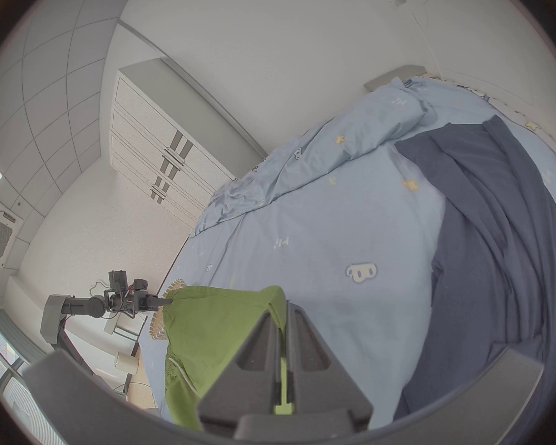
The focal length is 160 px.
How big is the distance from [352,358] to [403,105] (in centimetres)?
59.8

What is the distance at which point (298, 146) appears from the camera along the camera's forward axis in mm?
613

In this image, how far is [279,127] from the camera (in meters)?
1.41

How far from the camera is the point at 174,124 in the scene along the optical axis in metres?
1.04

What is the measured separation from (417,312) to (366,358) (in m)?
0.09

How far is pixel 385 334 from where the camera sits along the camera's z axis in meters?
0.16

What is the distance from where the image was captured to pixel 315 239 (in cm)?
35.5

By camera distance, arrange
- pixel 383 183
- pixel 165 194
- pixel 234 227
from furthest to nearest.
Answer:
1. pixel 165 194
2. pixel 234 227
3. pixel 383 183

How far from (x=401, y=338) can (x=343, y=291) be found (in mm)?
114

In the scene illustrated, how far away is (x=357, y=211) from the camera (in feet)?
1.05

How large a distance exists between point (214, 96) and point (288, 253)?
1.70m

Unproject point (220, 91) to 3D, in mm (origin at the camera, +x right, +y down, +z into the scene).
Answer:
(-546, -1236, 1231)

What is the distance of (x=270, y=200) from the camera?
2.047 feet

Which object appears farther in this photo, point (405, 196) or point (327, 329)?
point (405, 196)

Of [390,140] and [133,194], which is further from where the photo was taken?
[133,194]

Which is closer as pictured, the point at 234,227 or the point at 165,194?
the point at 234,227

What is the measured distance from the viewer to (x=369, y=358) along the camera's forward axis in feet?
0.50

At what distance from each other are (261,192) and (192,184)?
4.129 feet

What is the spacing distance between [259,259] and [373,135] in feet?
1.57

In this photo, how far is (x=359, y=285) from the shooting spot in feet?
0.75

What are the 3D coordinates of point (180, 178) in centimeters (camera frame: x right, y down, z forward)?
(-103.3, -46.9, 153.0)

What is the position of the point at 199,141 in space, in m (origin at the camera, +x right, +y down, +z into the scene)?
(-0.637, -0.659, 1.166)

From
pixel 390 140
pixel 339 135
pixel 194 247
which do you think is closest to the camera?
pixel 390 140
